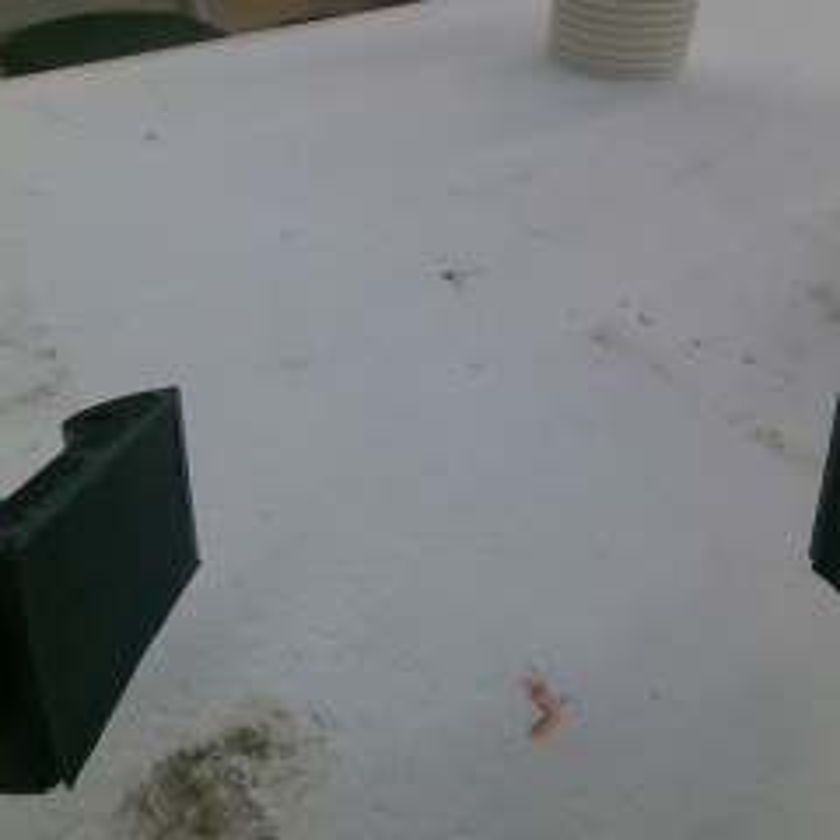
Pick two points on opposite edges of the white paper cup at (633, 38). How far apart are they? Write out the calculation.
Physical size ~ 6.6 cm
Edges: (551, 38), (687, 38)
Apparent size = 687 - 551 = 136 px
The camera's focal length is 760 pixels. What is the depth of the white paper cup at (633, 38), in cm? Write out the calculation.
Distance = focal length * physical size / apparent size = 760 * 6.6 / 136 = 36.9 cm
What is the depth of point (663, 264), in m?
0.25
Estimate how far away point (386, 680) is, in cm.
13.4
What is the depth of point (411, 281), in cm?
23.3
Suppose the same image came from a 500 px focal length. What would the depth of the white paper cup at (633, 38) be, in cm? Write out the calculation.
Distance = focal length * physical size / apparent size = 500 * 6.6 / 136 = 24.3 cm
